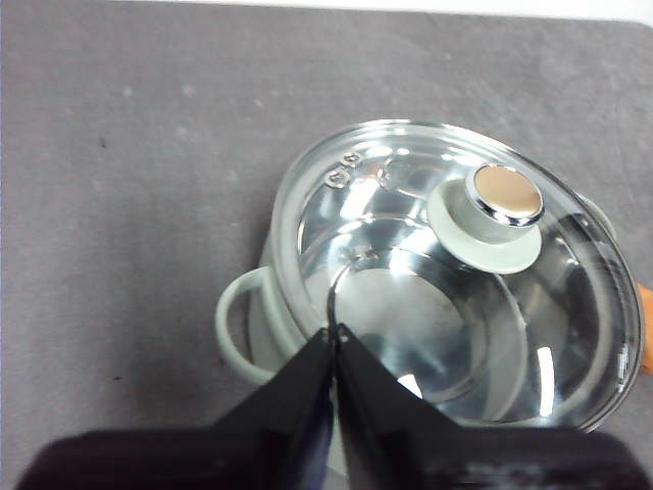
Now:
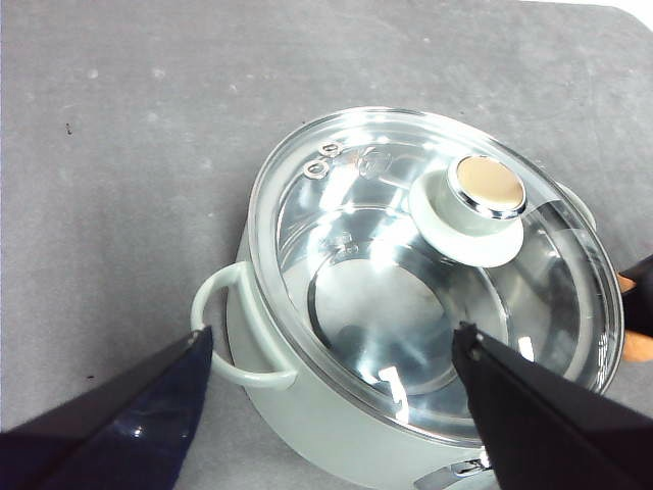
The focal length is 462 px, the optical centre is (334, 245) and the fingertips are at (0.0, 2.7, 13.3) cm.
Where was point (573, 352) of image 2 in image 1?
[592, 360]
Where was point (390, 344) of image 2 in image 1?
[408, 352]
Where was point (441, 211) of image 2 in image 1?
[459, 219]
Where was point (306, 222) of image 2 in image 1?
[327, 230]
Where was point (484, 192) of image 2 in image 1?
[502, 199]
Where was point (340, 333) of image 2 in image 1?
[359, 341]
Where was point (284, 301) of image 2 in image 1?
[304, 304]
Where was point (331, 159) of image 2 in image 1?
[352, 169]
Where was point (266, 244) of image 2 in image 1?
[288, 250]
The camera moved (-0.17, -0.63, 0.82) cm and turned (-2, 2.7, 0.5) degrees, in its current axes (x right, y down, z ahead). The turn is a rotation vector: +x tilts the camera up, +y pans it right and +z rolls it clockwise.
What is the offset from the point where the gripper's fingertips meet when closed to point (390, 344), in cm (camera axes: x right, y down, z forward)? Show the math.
Same point in image 1: (408, 352)
Lens distortion: small
With the camera's turn undone = (408, 352) rotated by (2, -2.7, -0.5) degrees = (386, 334)
Shift in y = 334 − 344 = -10 px
Pixels from centre = 334 − 245 = 89 px
Depth = (focal length × move down − pixels from centre × move ahead) / shift = (462 × (-0.63) − 89 × 0.82) / (-10) = (-291.06 − 72.98) / (-10) = -364.04 / (-10) = 36.4 cm
Right of the camera = (x − centre x) × depth / focal length = (390 − 334) × 36.4 / 462 = 4.4 cm
Down from the camera = (y − centre y) × depth / focal length = (344 − 245) × 36.4 / 462 = 7.8 cm
Offset = (right, down, depth) − fingertips = (4.4, 7.8, 36.4) − (0.0, 2.7, 13.3) = (4.4, 5.1, 23.1) cm
Would closing now pinch that exact spot? no
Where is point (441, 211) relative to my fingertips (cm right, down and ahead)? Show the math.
Same point in image 1: (459, 219)
Lens distortion: small
With the camera's turn undone = (459, 219) rotated by (2, -2.7, -0.5) degrees = (436, 202)
Shift in y = 202 − 211 = -9 px, too small to triangulate
Estimated depth ≈ 25.6 cm
Right of the camera = (x − centre x) × depth / focal length = (441 − 334) × 25.6 / 462 = 5.9 cm
Down from the camera = (y − centre y) × depth / focal length = (211 − 245) × 25.6 / 462 = -1.9 cm
Offset = (right, down, depth) − fingertips = (5.9, -1.9, 25.6) − (0.0, 2.7, 13.3) = (5.9, -4.6, 12.3) cm
Would closing now pinch that exact spot? no
